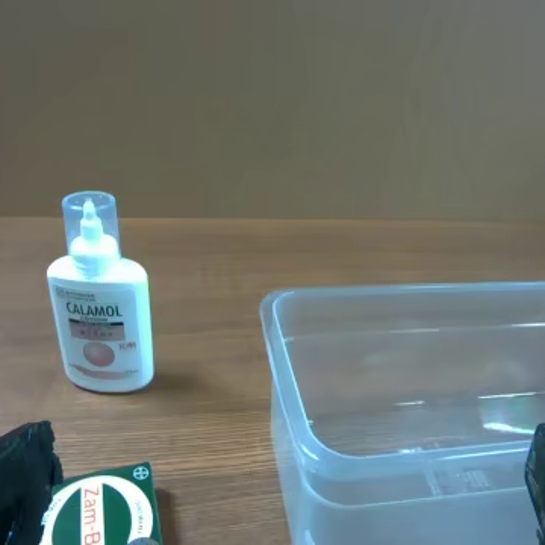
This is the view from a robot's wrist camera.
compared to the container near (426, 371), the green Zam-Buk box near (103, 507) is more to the left in this shot.
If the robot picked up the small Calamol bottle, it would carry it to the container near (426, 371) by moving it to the right in the frame.
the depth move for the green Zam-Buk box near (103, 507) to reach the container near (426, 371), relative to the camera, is farther
